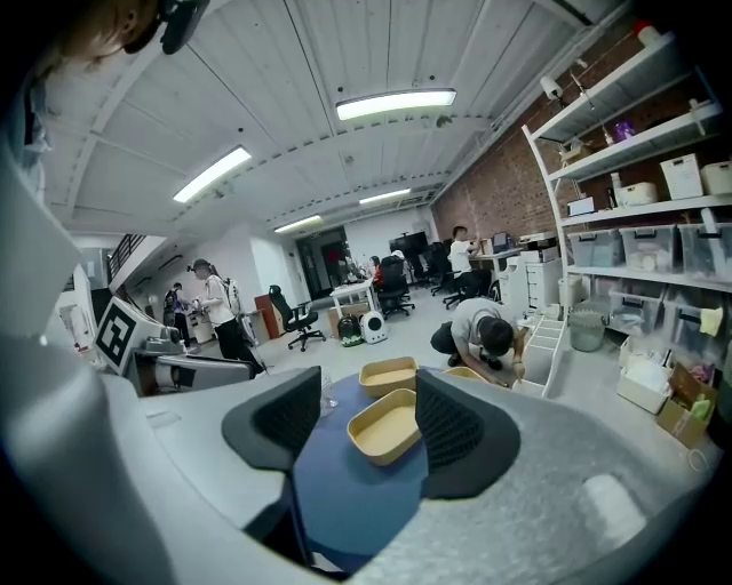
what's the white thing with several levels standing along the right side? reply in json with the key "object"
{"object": "shelving unit"}
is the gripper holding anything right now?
no, it looks empty
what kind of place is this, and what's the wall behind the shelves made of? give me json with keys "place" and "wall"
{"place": "indoor office or workshop", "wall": "brick"}
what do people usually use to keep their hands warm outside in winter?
gloves or mittens
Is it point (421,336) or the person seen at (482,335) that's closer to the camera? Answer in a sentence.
Comparing point (421,336) and the person seen at (482,335), the smaller distance from the camera belongs to the person seen at (482,335).
